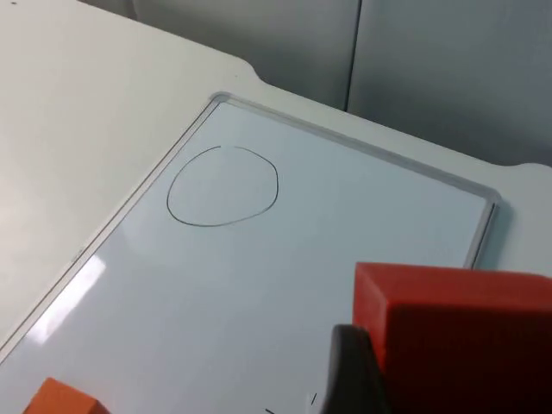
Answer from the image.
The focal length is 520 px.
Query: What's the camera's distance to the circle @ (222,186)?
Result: I'd estimate 628 millimeters.
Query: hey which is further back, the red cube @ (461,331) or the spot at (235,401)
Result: The spot at (235,401) is further.
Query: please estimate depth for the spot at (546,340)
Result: I'd say 95 millimeters.
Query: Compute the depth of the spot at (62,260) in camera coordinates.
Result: About 575 millimeters from the camera.
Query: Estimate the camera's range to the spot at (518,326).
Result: Depth: 95 millimeters.
